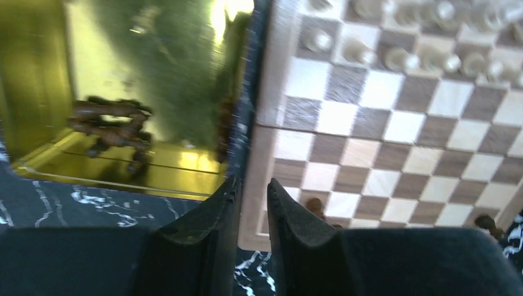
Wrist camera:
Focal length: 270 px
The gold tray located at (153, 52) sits 5.7in from the gripper's fingertips.
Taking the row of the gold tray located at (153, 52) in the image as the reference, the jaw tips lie below it.
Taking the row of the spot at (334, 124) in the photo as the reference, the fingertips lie below it.
